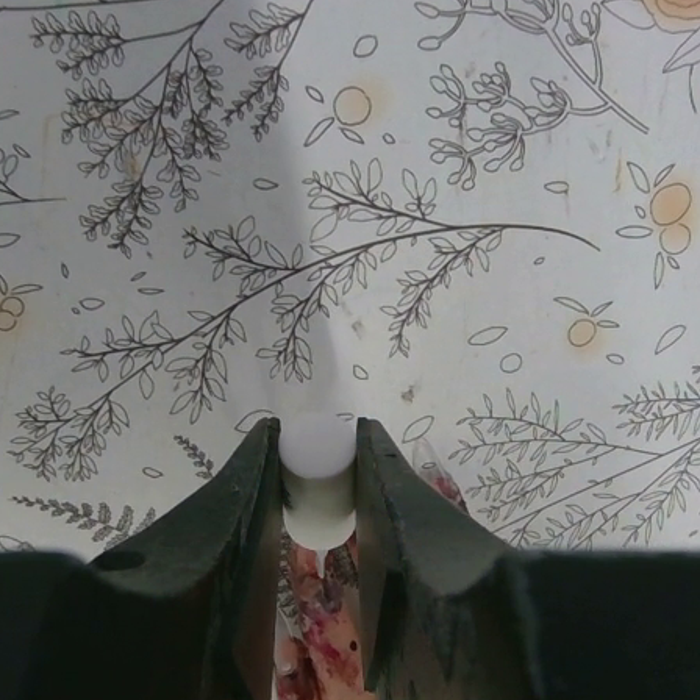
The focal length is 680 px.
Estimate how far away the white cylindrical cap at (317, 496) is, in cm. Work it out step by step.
Real span ~ 2.8 cm
Edge pixels: (317, 414), (317, 549)
Apparent span = 549 - 414 = 135 px
Depth = focal length * real span / apparent span = 680 * 2.8 / 135 = 14.1 cm
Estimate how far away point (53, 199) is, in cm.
15.2
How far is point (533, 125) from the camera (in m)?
0.17
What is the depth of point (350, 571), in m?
0.17
